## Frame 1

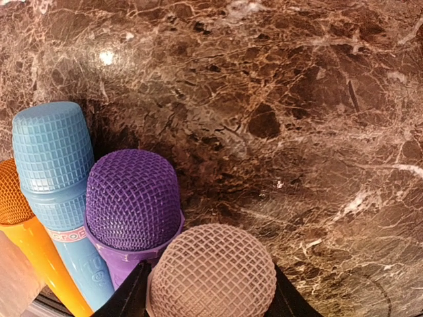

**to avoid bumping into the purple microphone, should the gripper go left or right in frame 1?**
Right.

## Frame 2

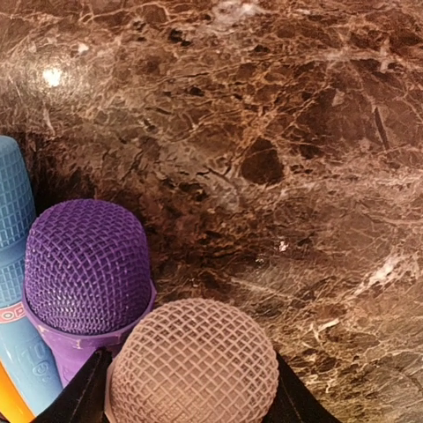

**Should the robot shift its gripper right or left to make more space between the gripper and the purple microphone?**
Right.

